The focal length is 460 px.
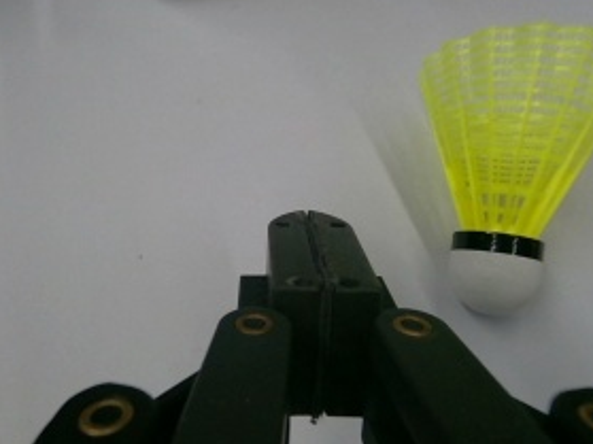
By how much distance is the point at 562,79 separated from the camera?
13.2 cm

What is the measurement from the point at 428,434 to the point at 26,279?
16.3 cm

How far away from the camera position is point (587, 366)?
0.15 meters

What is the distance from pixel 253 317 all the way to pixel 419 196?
4.80 inches

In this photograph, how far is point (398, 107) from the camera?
0.638ft

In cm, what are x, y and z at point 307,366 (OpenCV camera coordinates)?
(0.2, 2.3, 7.4)

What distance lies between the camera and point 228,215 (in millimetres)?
175

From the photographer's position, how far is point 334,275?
0.08 meters

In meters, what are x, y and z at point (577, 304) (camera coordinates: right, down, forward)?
(0.092, 0.027, 0.159)

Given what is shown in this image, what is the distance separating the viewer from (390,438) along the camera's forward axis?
0.06 m

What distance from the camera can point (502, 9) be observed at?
21.6 cm

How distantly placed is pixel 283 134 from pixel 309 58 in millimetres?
43

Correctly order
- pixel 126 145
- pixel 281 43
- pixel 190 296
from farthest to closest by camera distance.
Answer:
pixel 281 43 → pixel 126 145 → pixel 190 296

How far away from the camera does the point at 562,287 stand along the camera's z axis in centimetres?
16.2

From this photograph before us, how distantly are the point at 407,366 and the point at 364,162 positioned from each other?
0.13 meters

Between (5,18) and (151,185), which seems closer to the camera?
(151,185)

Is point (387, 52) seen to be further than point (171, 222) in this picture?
Yes
